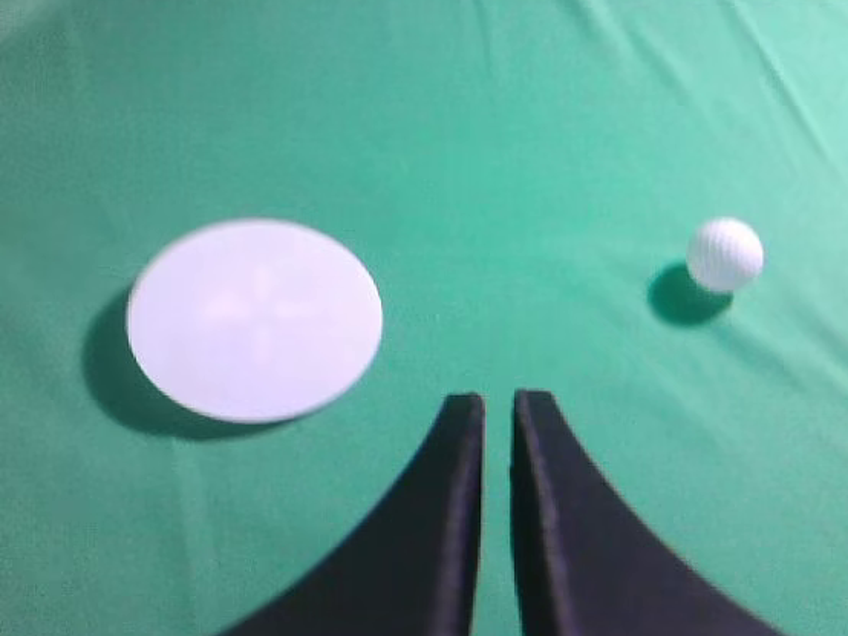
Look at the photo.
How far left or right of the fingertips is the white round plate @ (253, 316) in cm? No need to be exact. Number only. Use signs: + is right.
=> -12
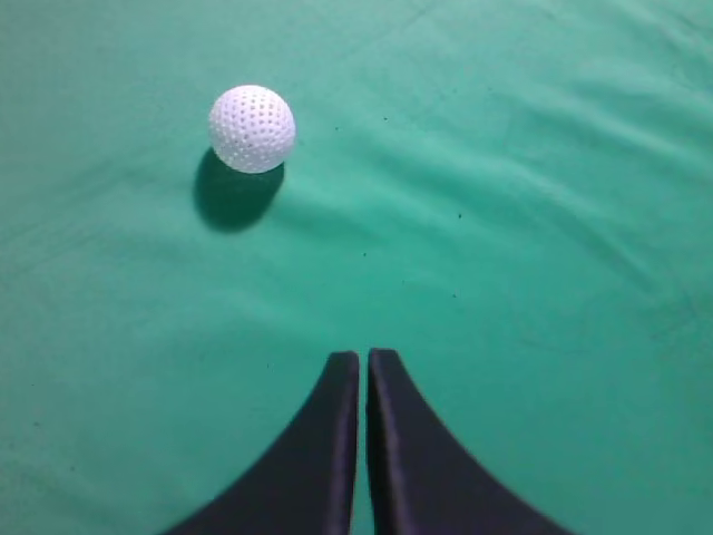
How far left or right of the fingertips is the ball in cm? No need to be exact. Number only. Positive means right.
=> -5
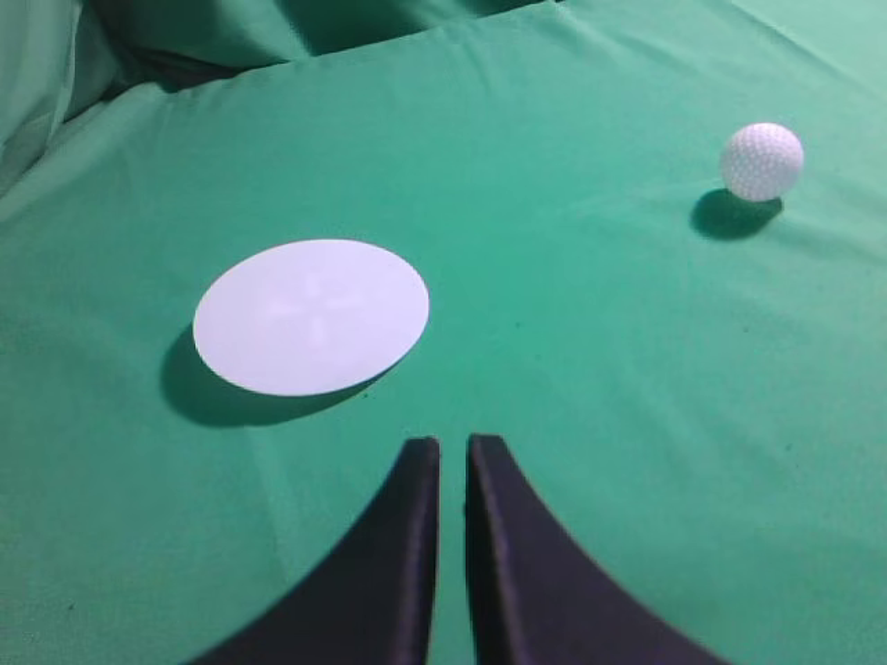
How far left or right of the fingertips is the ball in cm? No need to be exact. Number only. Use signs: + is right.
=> 16
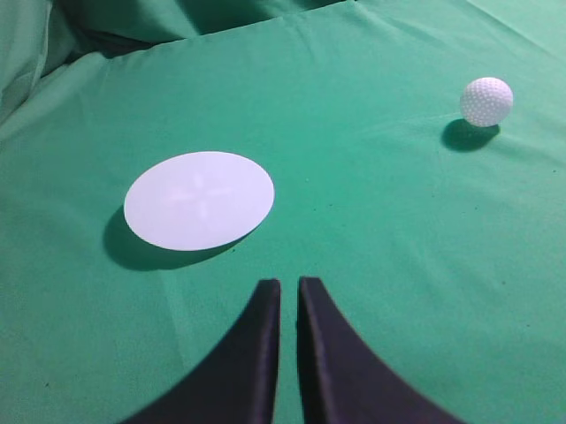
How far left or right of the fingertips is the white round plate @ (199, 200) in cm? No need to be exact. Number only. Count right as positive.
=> -7
